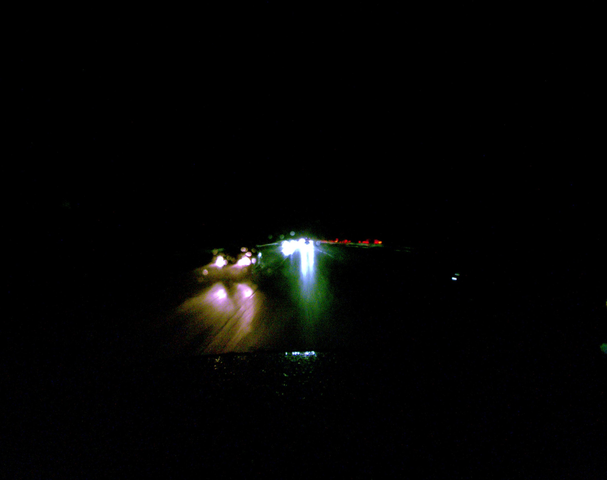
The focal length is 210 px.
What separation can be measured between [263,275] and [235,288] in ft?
8.64

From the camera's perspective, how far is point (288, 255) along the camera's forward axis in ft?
78.5

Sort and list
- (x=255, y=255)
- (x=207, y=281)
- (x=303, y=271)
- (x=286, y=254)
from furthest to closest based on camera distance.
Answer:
1. (x=286, y=254)
2. (x=303, y=271)
3. (x=255, y=255)
4. (x=207, y=281)

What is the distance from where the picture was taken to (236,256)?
982 cm

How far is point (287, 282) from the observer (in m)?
8.65

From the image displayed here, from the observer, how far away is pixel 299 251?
107 ft

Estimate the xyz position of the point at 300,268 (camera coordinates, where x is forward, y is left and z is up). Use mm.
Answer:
(12930, 241, -1565)

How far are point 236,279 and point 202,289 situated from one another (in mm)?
1820

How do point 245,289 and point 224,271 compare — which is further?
point 224,271

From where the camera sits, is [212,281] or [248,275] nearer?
[212,281]

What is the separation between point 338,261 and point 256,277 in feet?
25.2

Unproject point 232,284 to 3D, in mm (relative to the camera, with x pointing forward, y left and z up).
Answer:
(9575, 3262, -1884)

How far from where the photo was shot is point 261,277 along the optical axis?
10082mm

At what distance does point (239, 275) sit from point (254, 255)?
2.29 metres

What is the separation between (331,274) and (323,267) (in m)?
2.73

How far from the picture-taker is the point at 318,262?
15879 millimetres

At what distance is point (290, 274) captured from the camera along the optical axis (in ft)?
34.9

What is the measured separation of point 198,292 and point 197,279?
3.35 meters

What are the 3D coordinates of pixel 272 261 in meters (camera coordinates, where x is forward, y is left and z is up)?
(17.39, 2.67, -1.57)

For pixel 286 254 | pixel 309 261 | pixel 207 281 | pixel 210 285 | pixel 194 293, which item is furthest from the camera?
pixel 286 254

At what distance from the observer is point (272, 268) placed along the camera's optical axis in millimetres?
12956

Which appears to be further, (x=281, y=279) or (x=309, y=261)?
(x=309, y=261)

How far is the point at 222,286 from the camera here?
9.45 meters
